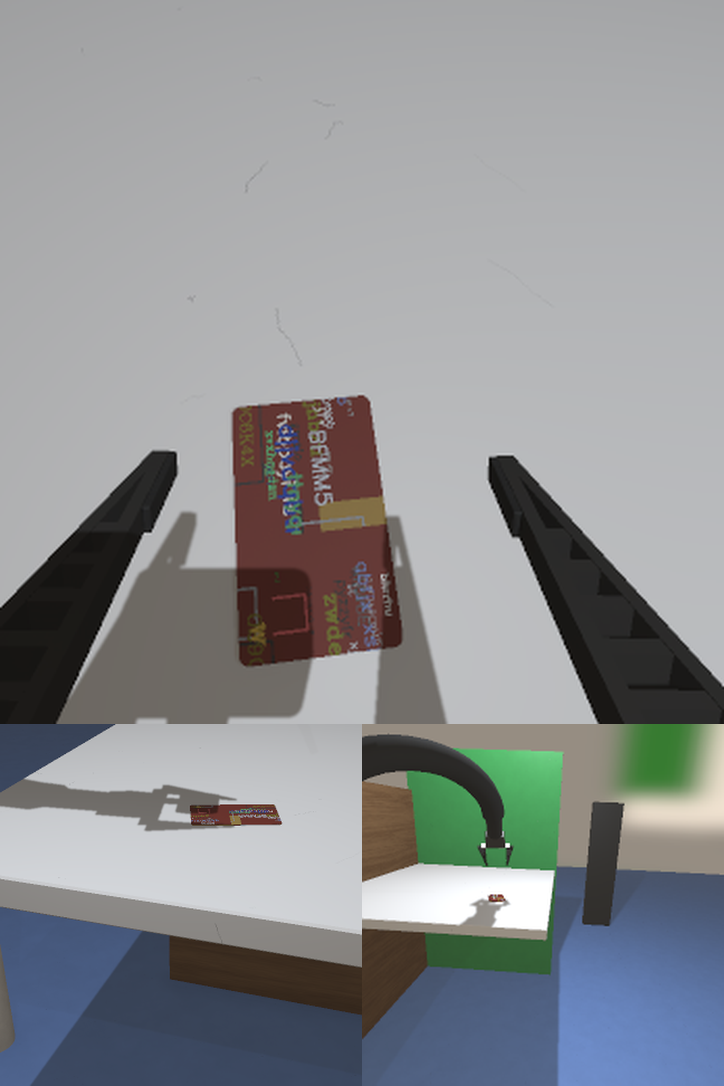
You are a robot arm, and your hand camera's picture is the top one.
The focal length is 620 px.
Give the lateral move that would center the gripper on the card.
Maybe 0.9 cm to the left.
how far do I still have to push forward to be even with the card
That'd be 8.3 cm.
